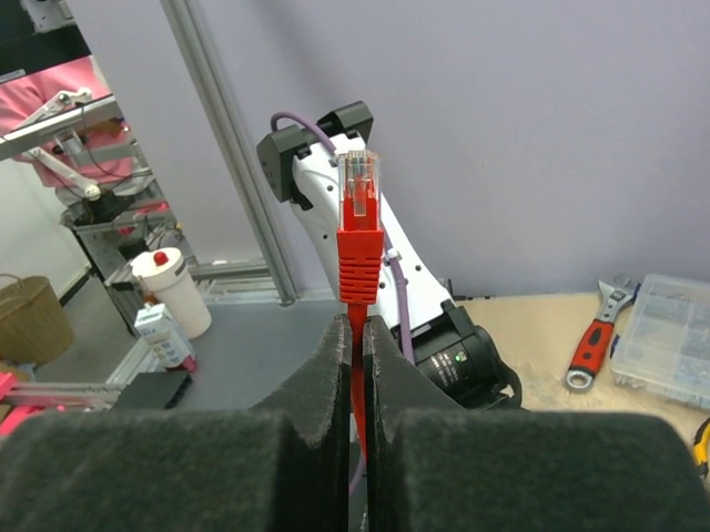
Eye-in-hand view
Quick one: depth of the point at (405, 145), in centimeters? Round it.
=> Approximately 74 cm
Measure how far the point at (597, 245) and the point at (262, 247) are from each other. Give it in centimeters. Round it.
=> Approximately 57 cm
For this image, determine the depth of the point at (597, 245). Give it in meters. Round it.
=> Approximately 0.77 m
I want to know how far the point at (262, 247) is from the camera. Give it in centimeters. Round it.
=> Approximately 87 cm
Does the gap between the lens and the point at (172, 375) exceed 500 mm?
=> Yes
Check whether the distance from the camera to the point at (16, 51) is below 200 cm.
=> Yes
